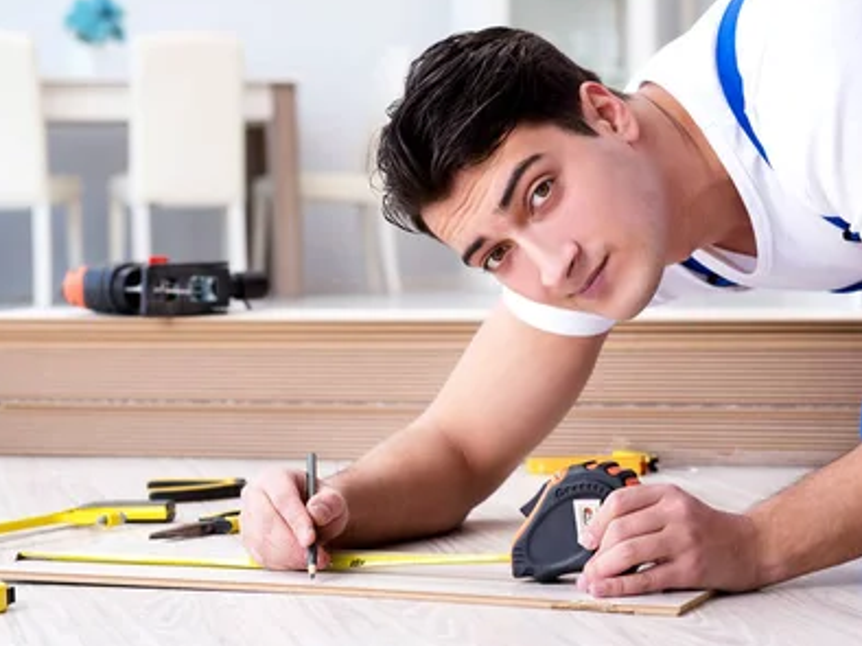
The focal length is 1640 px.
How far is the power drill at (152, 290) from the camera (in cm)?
286.7
